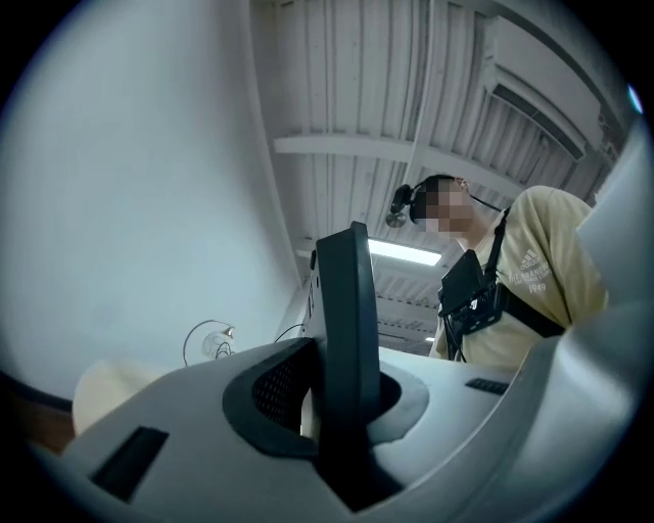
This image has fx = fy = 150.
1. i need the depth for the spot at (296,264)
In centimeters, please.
303.8
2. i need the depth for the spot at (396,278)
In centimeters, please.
306.7
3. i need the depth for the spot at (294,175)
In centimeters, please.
201.3
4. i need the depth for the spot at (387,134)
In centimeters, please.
130.5
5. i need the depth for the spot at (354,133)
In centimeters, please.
140.4
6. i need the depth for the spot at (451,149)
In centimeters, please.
116.4
